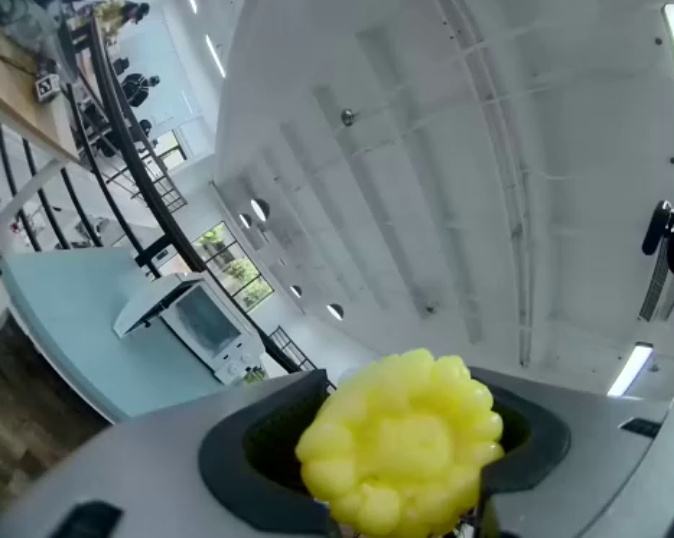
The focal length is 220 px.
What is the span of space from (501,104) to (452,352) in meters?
4.787

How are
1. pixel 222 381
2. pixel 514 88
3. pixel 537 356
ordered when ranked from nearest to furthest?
pixel 222 381
pixel 514 88
pixel 537 356

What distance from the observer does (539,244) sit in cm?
175.0

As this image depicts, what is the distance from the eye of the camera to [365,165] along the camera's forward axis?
3.532 metres

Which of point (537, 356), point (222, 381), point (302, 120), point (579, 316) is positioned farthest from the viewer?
point (302, 120)

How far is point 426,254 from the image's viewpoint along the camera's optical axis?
3743 millimetres

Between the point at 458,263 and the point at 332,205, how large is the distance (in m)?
3.169

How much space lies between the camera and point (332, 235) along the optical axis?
572.8 cm

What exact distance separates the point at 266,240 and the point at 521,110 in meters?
7.487

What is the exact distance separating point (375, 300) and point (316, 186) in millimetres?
3467

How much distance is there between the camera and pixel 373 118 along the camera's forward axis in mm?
2774

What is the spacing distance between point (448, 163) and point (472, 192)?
482mm

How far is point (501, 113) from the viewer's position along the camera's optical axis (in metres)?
1.305

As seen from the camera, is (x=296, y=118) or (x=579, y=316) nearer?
(x=579, y=316)

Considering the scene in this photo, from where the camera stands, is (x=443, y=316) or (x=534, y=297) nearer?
(x=534, y=297)

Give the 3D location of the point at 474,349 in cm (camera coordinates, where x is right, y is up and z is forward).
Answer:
(293.8, -182.7, 400.7)

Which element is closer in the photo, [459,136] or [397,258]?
[459,136]

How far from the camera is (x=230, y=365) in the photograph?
90.7cm

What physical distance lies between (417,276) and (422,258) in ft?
1.899

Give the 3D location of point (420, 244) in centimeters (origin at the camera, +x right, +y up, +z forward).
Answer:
(149.5, 44.8, 370.2)

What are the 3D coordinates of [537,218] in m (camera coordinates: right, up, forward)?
(2.025, 0.532, 1.616)

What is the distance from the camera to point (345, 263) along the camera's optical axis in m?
6.138

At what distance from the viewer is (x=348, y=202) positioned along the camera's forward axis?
4.584 m
